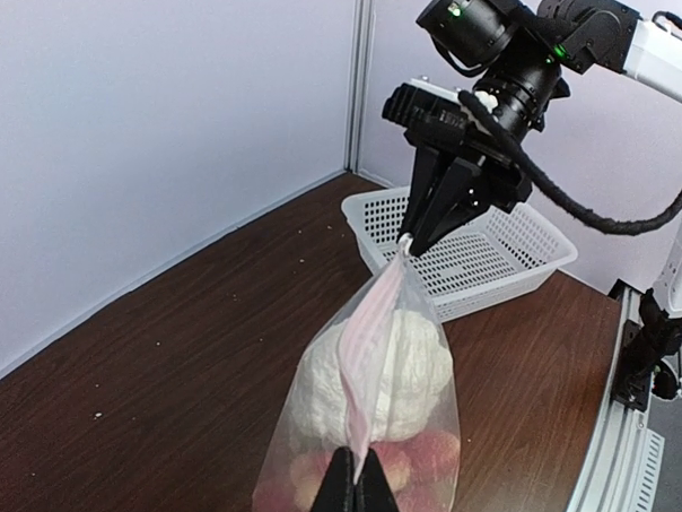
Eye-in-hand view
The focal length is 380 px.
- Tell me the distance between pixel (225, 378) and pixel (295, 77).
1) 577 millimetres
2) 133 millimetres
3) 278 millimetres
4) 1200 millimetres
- 1)
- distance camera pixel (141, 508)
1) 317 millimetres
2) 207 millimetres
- 1)
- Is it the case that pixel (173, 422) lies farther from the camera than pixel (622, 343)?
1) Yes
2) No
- 2)
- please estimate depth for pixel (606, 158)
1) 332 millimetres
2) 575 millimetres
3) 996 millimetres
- 2)
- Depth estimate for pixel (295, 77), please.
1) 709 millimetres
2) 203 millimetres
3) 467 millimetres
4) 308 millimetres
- 1)
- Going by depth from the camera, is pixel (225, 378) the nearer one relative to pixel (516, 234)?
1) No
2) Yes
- 2)
